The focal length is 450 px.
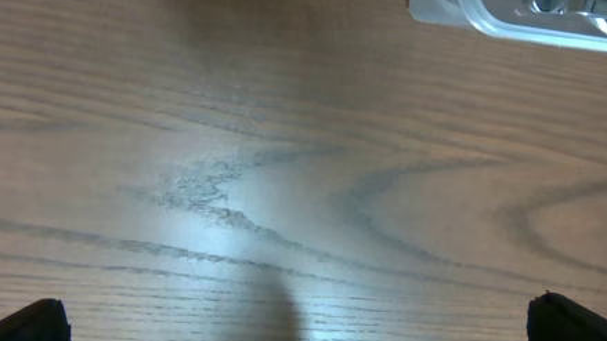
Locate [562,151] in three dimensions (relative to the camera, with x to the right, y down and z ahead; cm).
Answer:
(16.6, -1.2, 28.4)

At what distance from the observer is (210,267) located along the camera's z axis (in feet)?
0.914

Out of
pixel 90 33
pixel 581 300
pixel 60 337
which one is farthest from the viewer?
pixel 581 300

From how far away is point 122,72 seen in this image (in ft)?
0.802

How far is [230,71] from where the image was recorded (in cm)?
25.0

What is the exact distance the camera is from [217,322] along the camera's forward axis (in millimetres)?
288

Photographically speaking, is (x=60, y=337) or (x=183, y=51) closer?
(x=60, y=337)

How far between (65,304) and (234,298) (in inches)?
3.97

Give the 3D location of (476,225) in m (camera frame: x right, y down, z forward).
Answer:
(0.112, 0.036, 0.290)

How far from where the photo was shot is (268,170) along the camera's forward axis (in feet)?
0.875

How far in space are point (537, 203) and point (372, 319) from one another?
133 mm

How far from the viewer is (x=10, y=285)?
269mm

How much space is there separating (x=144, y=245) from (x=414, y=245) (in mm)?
167

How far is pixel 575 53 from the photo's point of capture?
268 millimetres

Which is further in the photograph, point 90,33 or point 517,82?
point 517,82

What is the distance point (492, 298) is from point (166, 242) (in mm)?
219

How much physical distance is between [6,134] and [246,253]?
0.149m

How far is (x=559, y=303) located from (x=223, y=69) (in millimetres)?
206

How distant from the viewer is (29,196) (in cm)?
25.6

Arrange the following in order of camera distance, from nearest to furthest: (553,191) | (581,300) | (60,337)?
1. (60,337)
2. (553,191)
3. (581,300)

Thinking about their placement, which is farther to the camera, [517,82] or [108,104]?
[517,82]

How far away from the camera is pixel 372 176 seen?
0.900 ft

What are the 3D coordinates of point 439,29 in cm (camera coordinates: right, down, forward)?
(7.9, -8.2, 25.6)
